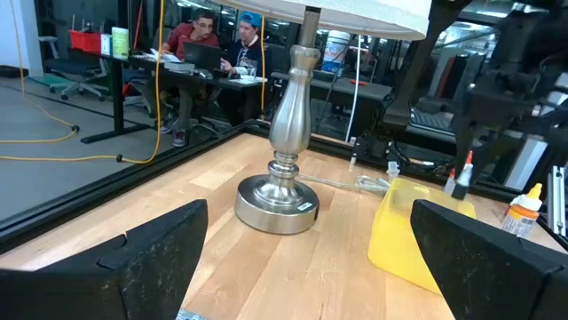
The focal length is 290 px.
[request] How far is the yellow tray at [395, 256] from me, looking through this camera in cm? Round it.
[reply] 36
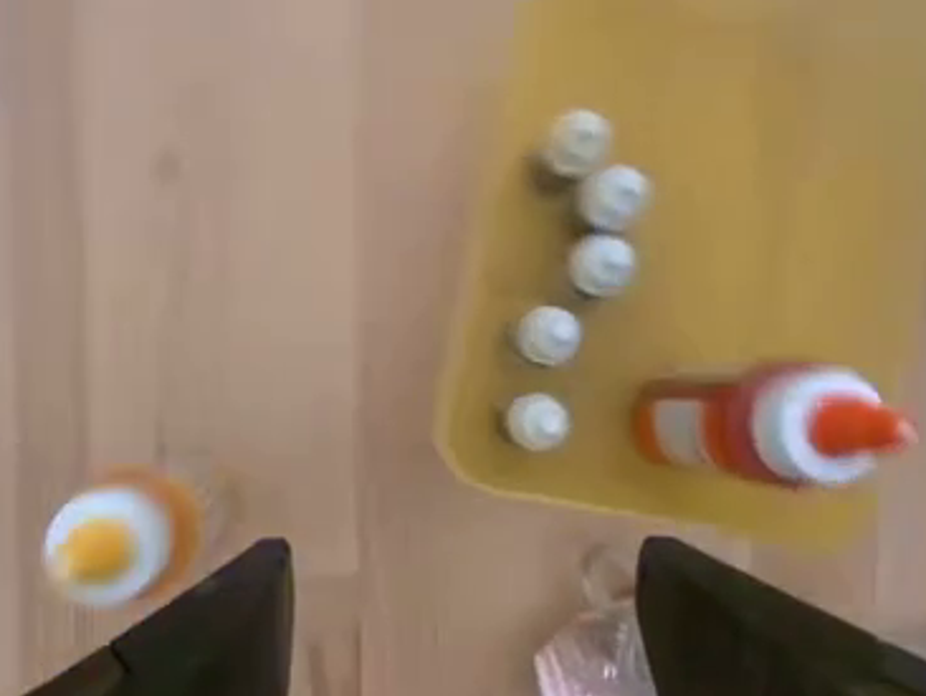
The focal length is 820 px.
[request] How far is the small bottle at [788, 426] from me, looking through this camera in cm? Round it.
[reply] 20
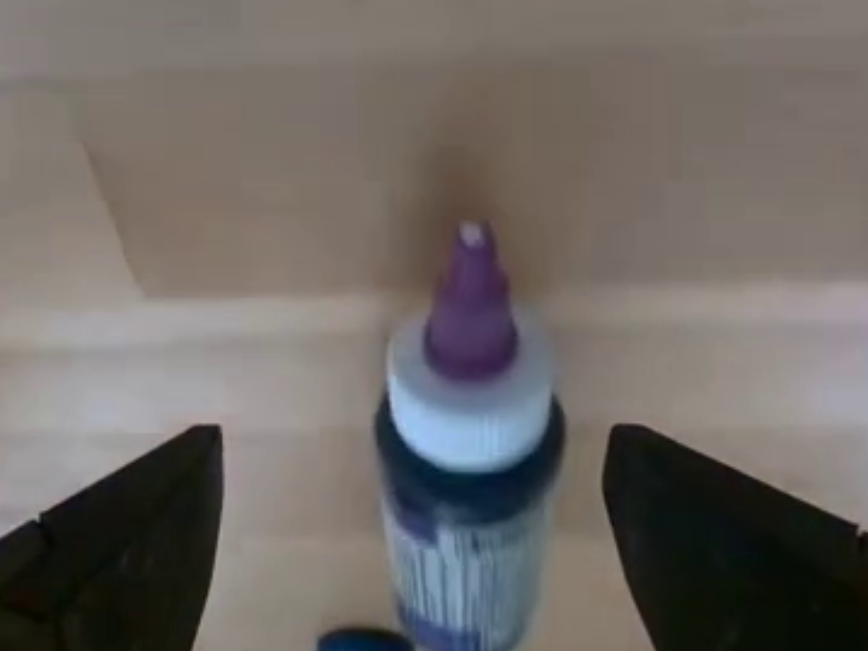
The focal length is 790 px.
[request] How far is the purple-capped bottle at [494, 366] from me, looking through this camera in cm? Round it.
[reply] 12
